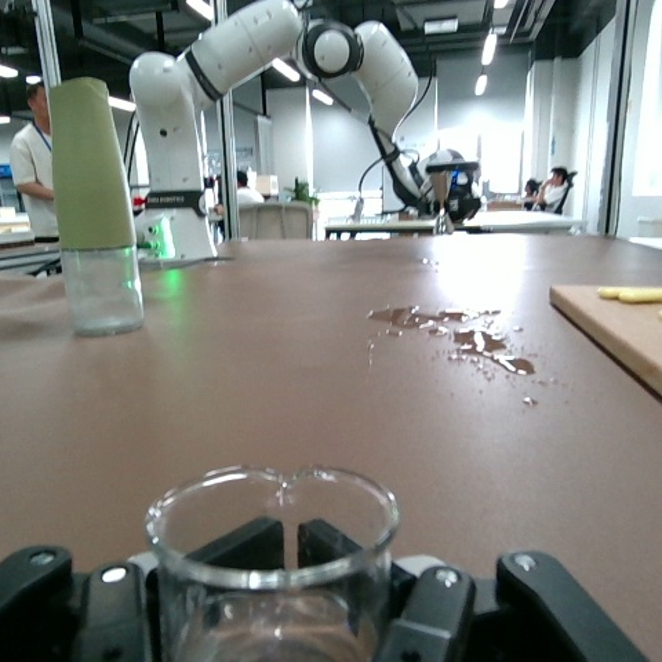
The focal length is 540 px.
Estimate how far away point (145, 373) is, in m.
0.399
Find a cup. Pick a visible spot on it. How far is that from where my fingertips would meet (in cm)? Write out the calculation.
Where the fingertips would meet: at (298, 527), depth ≈ 16.4 cm
Cup: at (276, 559), depth ≈ 12.7 cm
Forward = object depth − fingertip depth = 12.7 − 16.4 = -3.7 cm
Right of the fingertips ≈ -0.3 cm
Down from the fingertips ≈ -0.6 cm
Distance = √(forward² + right² + down²) = √((-3.7)² + (-0.3)² + (-0.6)²) = 3.8 cm
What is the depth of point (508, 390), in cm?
34.1
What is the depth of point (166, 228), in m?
1.062
